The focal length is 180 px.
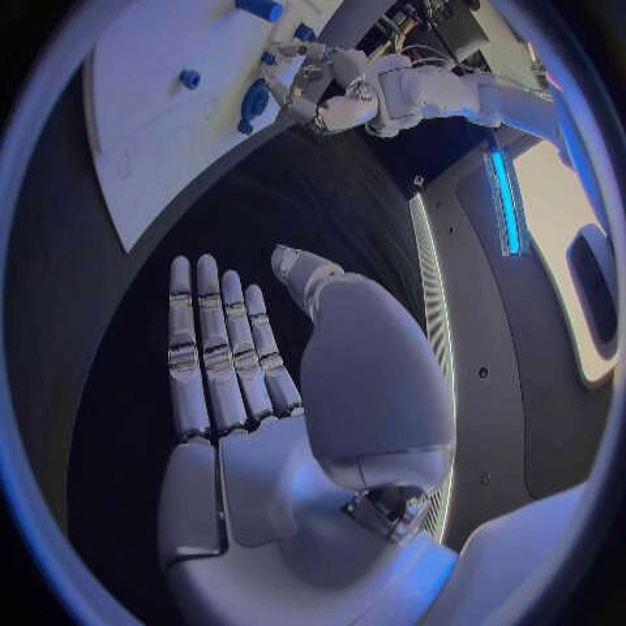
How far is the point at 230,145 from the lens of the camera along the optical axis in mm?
234

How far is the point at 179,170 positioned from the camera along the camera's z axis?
0.16 meters

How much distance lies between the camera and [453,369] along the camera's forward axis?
1.31 metres

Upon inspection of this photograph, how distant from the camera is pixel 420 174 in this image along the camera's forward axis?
2448 millimetres

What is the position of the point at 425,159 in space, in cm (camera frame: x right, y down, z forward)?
(209.2, -218.3, 227.2)

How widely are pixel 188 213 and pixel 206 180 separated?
0.07 m

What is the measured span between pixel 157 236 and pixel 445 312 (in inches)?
88.12

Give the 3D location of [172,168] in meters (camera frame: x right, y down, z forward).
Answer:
(-0.160, -0.136, 0.144)

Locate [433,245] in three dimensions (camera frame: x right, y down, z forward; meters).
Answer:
(1.775, -0.757, 2.059)

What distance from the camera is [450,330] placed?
4.841ft

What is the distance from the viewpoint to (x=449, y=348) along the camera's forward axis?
4.622 feet

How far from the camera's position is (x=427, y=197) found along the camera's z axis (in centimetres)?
248.6

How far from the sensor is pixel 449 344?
1.43m

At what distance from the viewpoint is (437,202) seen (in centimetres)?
222.4
